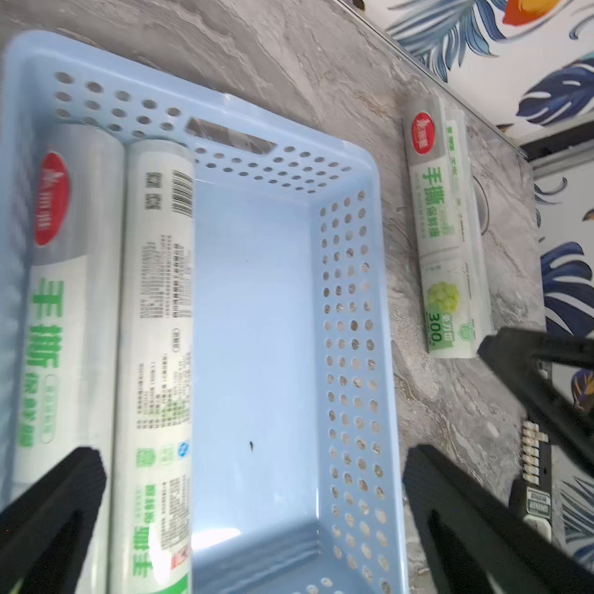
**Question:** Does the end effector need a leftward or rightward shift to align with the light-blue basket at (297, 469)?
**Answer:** right

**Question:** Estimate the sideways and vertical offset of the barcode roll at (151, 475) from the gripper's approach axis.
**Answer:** left: 59 mm and down: 90 mm

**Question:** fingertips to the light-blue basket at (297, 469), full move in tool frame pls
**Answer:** right: 37 mm, down: 182 mm and forward: 127 mm

